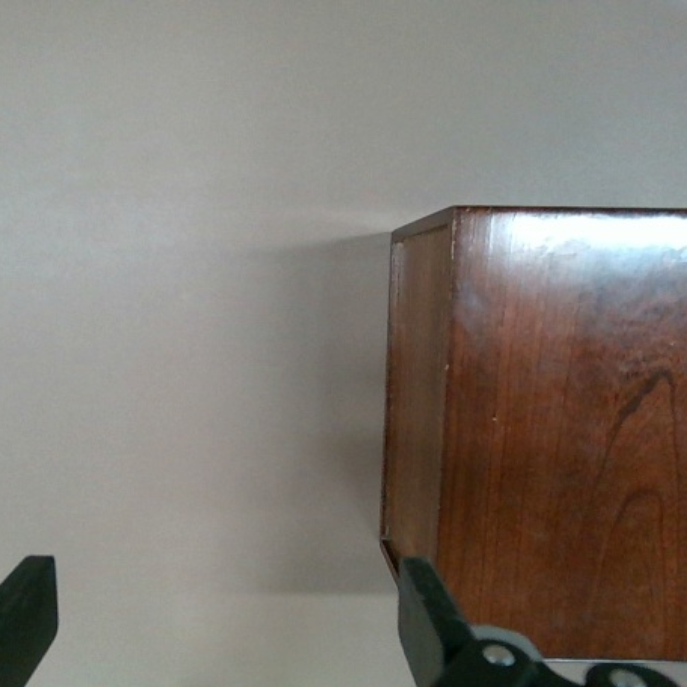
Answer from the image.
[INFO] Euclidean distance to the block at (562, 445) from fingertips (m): 0.345
